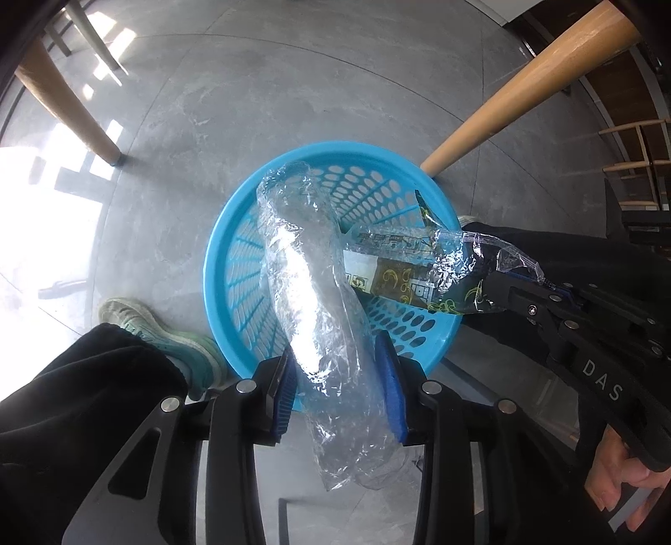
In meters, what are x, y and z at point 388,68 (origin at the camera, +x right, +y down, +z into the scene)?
(0.118, -0.509, 0.472)

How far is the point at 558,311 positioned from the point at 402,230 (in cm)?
11.4

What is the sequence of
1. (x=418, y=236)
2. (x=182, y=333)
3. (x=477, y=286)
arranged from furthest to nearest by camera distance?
(x=182, y=333)
(x=418, y=236)
(x=477, y=286)

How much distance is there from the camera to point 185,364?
1.113 ft

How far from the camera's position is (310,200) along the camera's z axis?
0.370 feet

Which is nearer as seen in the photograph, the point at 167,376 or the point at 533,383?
the point at 167,376

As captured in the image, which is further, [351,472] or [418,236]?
[418,236]

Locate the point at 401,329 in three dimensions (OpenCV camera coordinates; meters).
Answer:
(0.082, 0.069, 0.333)

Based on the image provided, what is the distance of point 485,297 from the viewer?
137 mm

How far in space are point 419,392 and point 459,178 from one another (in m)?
0.598

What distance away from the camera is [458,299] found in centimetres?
14.6

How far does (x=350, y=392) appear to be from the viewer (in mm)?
88

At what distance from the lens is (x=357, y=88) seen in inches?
18.12

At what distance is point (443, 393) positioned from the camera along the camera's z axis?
2.87 inches

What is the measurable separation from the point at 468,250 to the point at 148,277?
1.692ft

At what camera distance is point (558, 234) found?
0.801ft

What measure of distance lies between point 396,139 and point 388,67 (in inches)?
8.65
